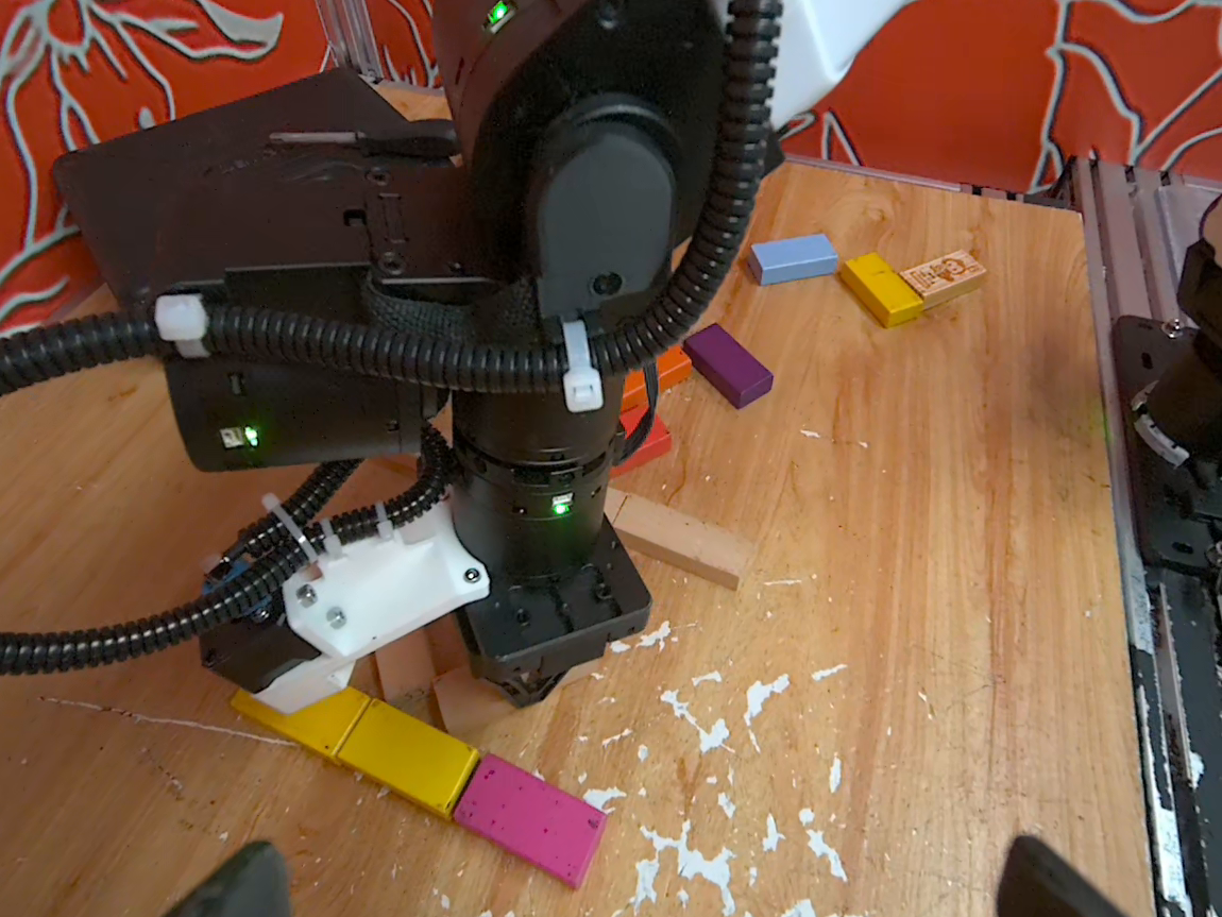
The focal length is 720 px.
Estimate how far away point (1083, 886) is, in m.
0.084
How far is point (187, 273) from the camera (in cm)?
17.1
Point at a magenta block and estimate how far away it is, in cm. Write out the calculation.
Pixel: (530, 812)
Endpoints: (466, 785), (594, 853)
Size in pixels = √((594 - 466)² + (853 - 785)²) = 145 px
Actual size ≈ 6.2 cm
Depth = focal length · actual size / size in pixels = 720 · 6.2 / 145 = 30.8 cm
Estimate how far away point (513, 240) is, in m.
0.181
